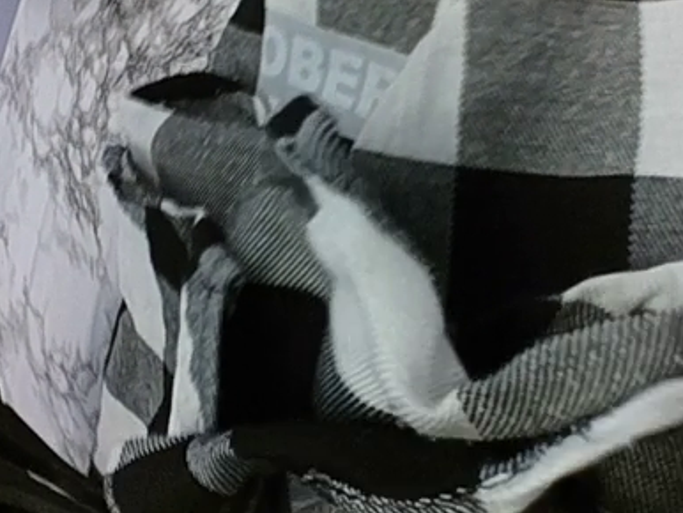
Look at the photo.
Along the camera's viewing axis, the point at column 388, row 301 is 9.8 centimetres out.
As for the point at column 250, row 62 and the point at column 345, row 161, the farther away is the point at column 250, row 62.
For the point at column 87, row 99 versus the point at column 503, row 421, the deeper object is the point at column 87, row 99.
